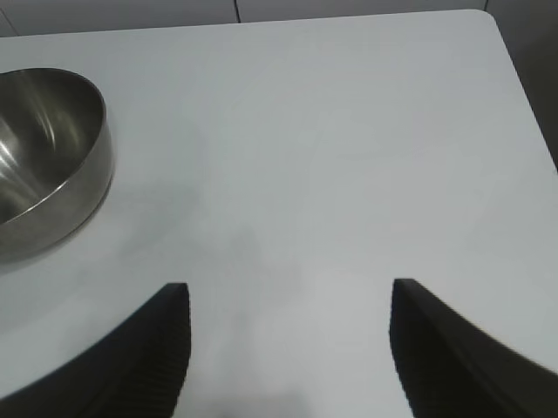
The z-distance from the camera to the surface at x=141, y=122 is 49.6 centimeters.
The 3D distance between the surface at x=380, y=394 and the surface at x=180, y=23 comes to 58.5 centimeters.
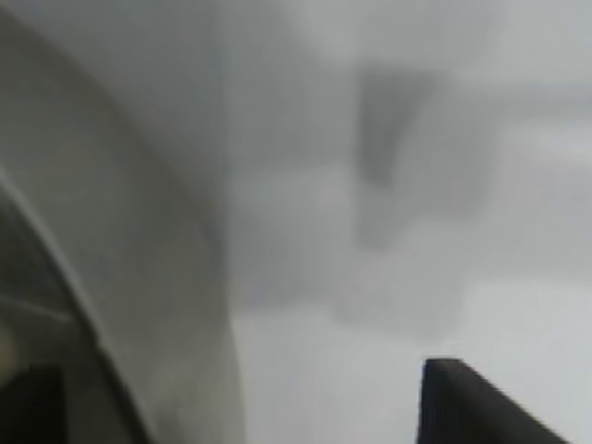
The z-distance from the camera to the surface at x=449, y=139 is 15.6 centimeters.
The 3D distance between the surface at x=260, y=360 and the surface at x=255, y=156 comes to 4.7 centimeters.
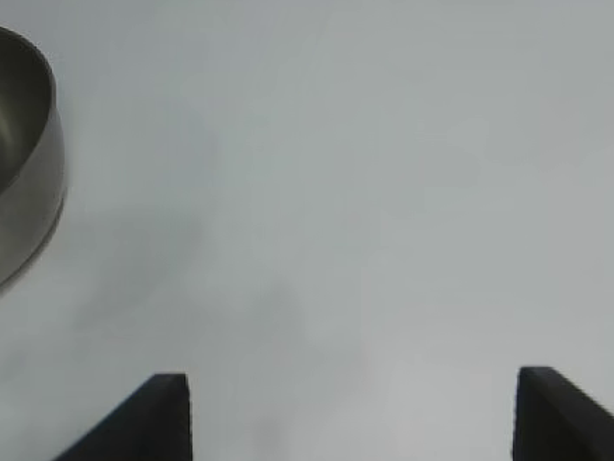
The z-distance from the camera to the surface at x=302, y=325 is 37.1 centimeters.
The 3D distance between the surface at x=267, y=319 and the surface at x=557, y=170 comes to 19.8 centimeters.
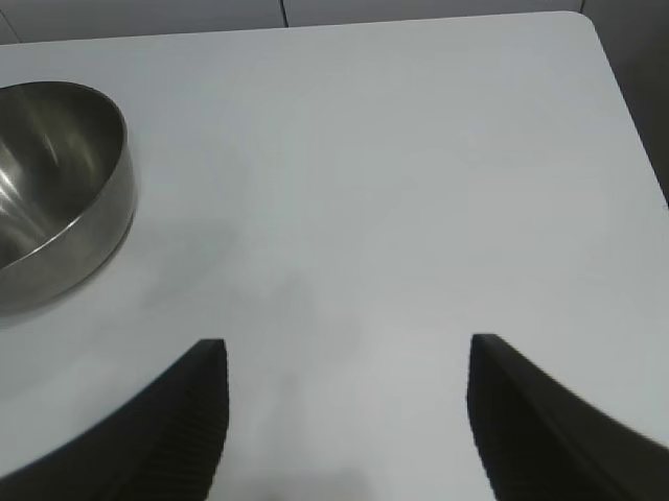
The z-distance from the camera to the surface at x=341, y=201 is 43.5 centimeters.
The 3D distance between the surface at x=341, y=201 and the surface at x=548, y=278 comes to 16.6 centimeters.
